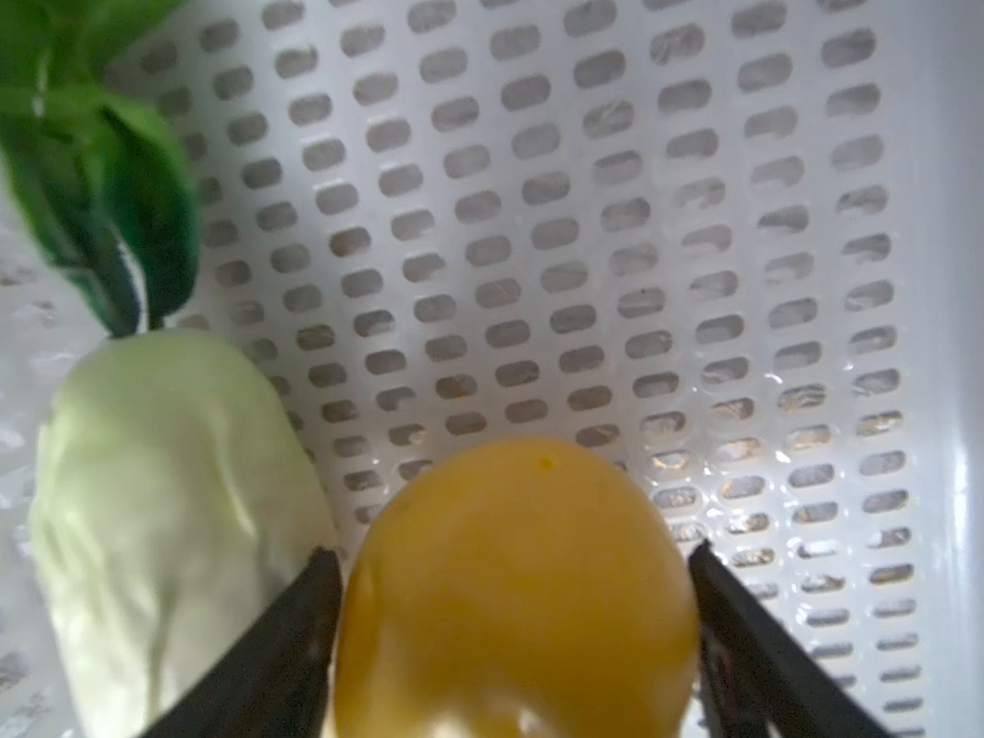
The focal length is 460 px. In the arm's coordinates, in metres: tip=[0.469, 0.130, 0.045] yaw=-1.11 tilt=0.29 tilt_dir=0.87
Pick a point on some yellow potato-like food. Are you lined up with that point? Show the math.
Yellow potato-like food: pixel (521, 619)
Where the gripper would land: (508, 576)
Offset right in the image ≈ 0.004 m
Offset up in the image ≈ 0.013 m, ignoring height (the point only appears below the landing spot because of the viewpoint)
Image right, in the arm's axes = (cos(yaw), sin(yaw)) = (cos(-1.11), sin(-1.11)) = (0.445, -0.896)
Image up, in the arm's axes = (-sin(yaw), cos(yaw)) = (0.896, 0.445)
Move = offset right × image right + offset up × image up = 0.004 × (0.445, -0.896) + 0.013 × (0.896, 0.445) = (0.013, 0.002) m
New position = tip + move = (0.469, 0.130) + (0.013, 0.002) = (0.482, 0.132) m
Distance to move = √(0.013² + 0.002²) = 0.013 m
Lined up (within 0.02 m)? 0.013 < 0.02, so yes
